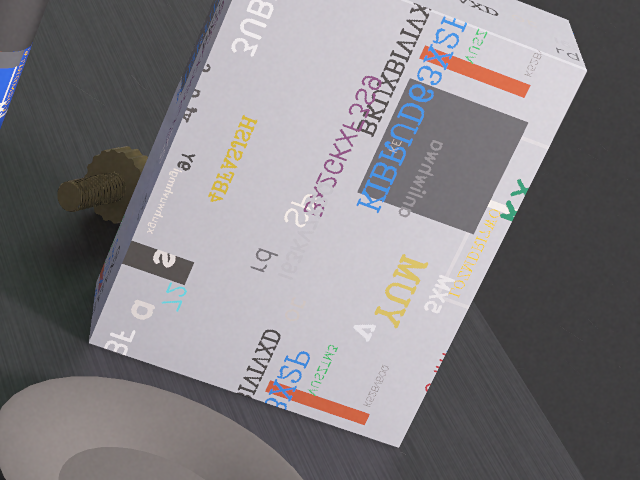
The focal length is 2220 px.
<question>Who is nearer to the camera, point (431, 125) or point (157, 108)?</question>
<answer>Point (431, 125)</answer>
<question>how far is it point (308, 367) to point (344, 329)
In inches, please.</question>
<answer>1.0 inches</answer>
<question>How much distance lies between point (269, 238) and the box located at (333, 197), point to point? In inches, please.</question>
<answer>1.4 inches</answer>
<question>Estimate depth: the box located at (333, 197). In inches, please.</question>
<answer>39.0 inches</answer>
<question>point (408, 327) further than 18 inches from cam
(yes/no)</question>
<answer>Yes</answer>
